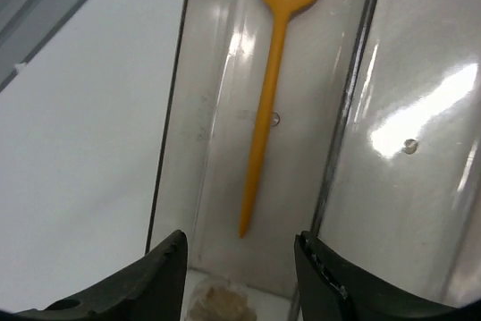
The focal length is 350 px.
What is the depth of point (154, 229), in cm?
24.1
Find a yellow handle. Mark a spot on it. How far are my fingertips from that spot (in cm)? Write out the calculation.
Where the fingertips would meet: pixel (241, 239), depth ≈ 14.9 cm
Yellow handle: pixel (280, 22), depth ≈ 19.3 cm
Forward = object depth - fingertip depth = 19.3 - 14.9 = 4.4 cm
Right of the fingertips ≈ 2.1 cm
Down from the fingertips ≈ -11.2 cm
Straight-line distance = √(forward² + right² + down²) = √(4.4² + 2.1² + (-11.2)²) = 12.2 cm
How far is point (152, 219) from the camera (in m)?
0.240
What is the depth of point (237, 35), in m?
0.209
